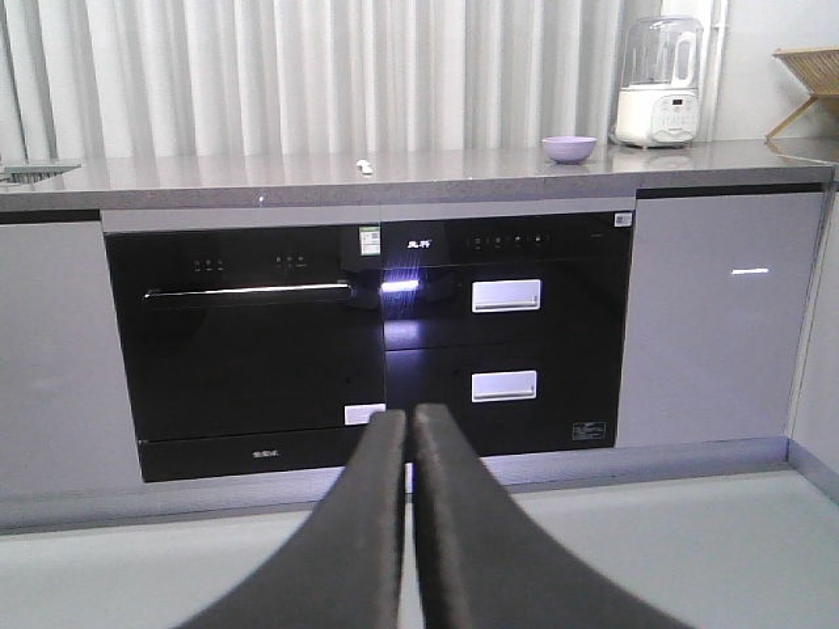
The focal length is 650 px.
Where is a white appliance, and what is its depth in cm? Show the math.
Location: (660, 77)
Opposite edges: (622, 80), (697, 82)
Size in pixels = sqrt((697 - 622)^2 + (82 - 80)^2) = 75 px
Real size: about 21.7 cm
Distance = focal length * real size / size in pixels = 650 * 21.7 / 75 = 188.1 cm
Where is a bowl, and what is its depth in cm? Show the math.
Location: (566, 150)
Opposite edges: (544, 150), (591, 150)
Size in pixels = 591 - 544 = 47 px
Real size: about 11.0 cm
Distance = focal length * real size / size in pixels = 650 * 11.0 / 47 = 152.1 cm
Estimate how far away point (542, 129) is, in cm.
203.5
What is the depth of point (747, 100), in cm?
205.0
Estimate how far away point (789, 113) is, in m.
2.08
